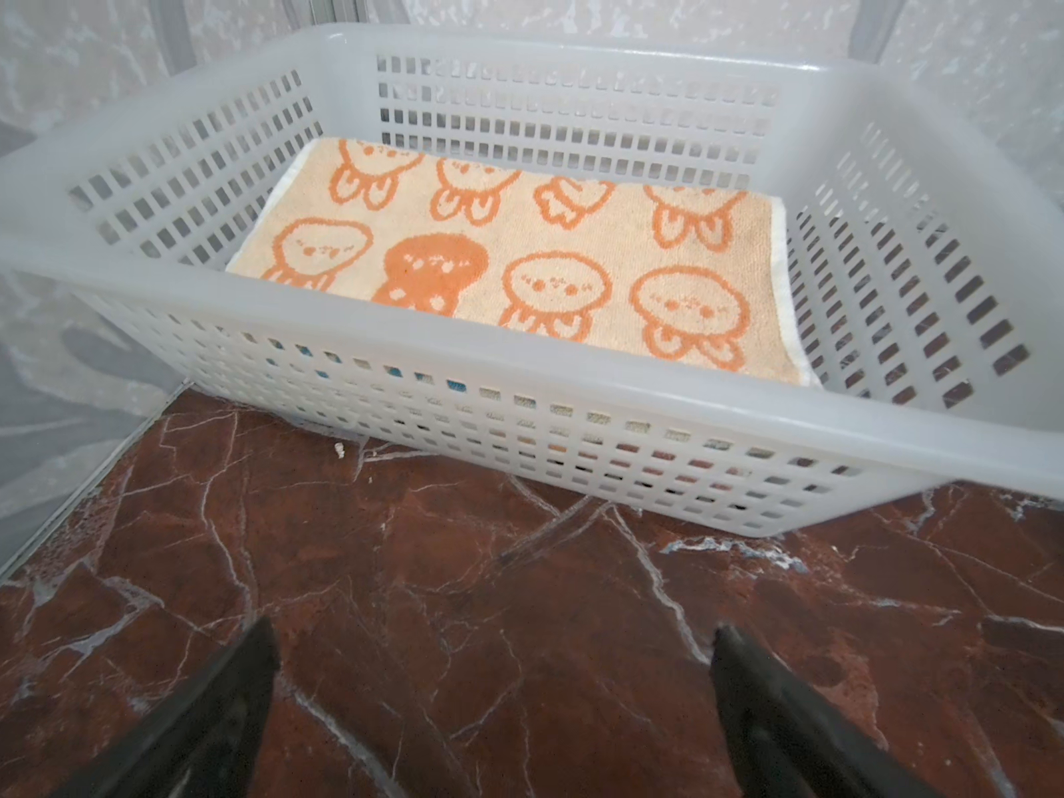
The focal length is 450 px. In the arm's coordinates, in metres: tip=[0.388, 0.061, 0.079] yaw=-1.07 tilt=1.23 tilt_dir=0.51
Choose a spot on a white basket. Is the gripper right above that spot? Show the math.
White basket: at (961, 306)
Spot straight below the gripper: (491, 727)
Offset right in the picture: about 0.146 m
Offset up in the picture: about 0.084 m
Picture right, in the arm's axes = (cos(yaw), sin(yaw)) = (cos(-1.07), sin(-1.07)) = (0.480, -0.877)
Picture up, in the arm's axes = (-sin(yaw), cos(yaw)) = (0.877, 0.480)
Move = offset right * picture right + offset up * picture up = 0.146 * (0.480, -0.877) + 0.084 * (0.877, 0.480) = (0.144, -0.088) m
Goal = tip + move = (0.388, 0.061) + (0.144, -0.088) = (0.532, -0.027) m
Distance to move = sqrt(0.144^2 + (-0.088)^2) = 0.169 m
Lined up (within 0.02 m)? 0.169 >= 0.02, so no
